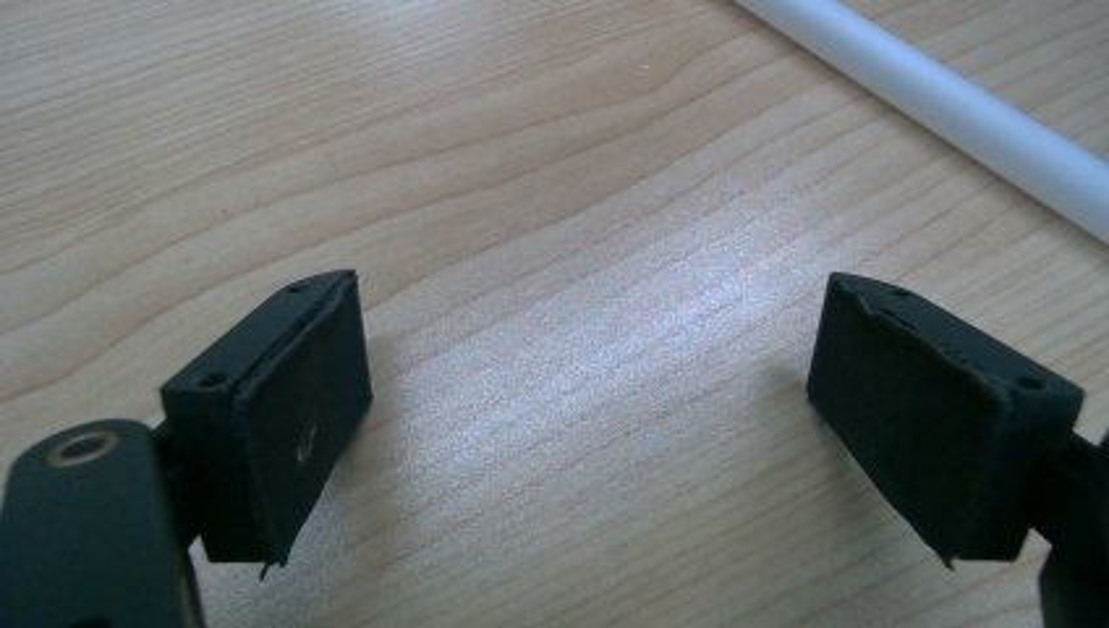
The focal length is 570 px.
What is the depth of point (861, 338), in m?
0.079
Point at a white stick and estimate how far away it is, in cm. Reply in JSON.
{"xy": [995, 134], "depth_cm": 12.2}
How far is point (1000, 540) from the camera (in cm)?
6.4
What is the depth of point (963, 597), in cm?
9.0
